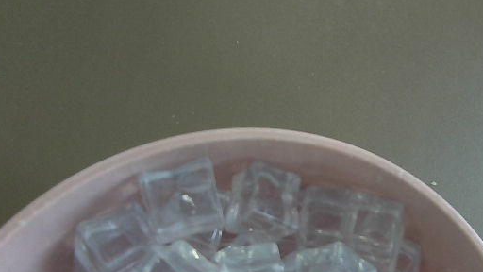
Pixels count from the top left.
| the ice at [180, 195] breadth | 2.5 cm |
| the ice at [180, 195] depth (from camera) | 15.3 cm |
